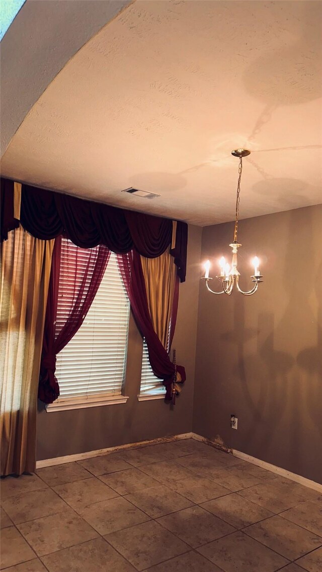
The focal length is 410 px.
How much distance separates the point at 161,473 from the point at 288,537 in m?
1.43

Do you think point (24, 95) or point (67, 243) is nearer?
point (24, 95)

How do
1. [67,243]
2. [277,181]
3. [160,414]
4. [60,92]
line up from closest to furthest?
1. [60,92]
2. [277,181]
3. [67,243]
4. [160,414]

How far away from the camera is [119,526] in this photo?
3.09 metres

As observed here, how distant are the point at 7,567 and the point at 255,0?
328 centimetres

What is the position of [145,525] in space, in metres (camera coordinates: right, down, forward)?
(-0.12, 1.84, 3.14)

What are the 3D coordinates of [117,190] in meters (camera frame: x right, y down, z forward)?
(-0.42, -0.92, 3.94)

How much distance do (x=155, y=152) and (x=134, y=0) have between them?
66.1 inches

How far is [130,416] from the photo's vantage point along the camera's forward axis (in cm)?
477

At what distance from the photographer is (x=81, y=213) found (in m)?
4.25

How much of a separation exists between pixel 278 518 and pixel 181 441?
6.35ft

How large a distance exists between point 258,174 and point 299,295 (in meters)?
1.50

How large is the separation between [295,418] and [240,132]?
9.61ft

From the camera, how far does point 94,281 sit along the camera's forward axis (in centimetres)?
441

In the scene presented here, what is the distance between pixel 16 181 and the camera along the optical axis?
3.85 metres

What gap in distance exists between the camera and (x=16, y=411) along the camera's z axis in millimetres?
3867

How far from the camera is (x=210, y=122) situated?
8.06 ft

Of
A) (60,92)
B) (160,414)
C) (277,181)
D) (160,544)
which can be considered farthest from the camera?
(160,414)

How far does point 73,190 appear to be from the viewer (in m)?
4.05

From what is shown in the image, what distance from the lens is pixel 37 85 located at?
1.76 meters

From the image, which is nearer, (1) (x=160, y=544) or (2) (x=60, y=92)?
(2) (x=60, y=92)

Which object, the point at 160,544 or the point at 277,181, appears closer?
the point at 160,544

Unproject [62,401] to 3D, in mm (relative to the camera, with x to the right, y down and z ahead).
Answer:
(-1028, 1207, 4273)
